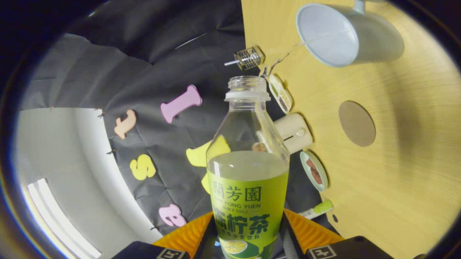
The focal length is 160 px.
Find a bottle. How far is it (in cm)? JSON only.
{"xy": [247, 155], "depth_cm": 8.9}
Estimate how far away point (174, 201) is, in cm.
90.8
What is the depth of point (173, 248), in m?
0.066
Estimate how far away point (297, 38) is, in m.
0.273
